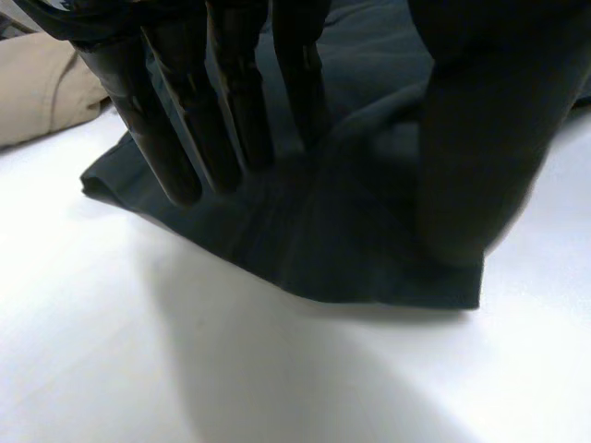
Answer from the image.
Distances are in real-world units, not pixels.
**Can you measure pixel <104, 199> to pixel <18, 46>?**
230mm

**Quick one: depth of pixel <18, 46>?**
355mm

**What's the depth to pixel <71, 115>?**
364mm

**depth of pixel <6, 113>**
348mm

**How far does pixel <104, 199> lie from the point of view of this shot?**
260mm

